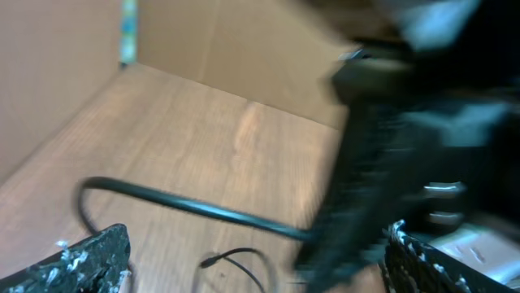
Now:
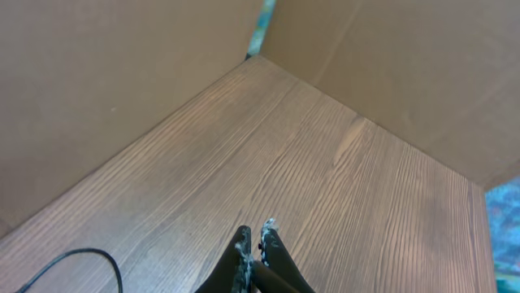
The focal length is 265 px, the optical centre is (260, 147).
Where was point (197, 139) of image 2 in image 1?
[83, 163]
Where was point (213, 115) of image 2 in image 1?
[96, 134]
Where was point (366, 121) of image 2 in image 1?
[256, 105]
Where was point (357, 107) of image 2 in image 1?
[245, 94]
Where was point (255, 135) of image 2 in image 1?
[150, 143]
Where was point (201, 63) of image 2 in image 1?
[65, 81]
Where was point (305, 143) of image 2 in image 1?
[203, 138]
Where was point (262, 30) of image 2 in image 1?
[130, 36]
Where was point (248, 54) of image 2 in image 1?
[122, 63]
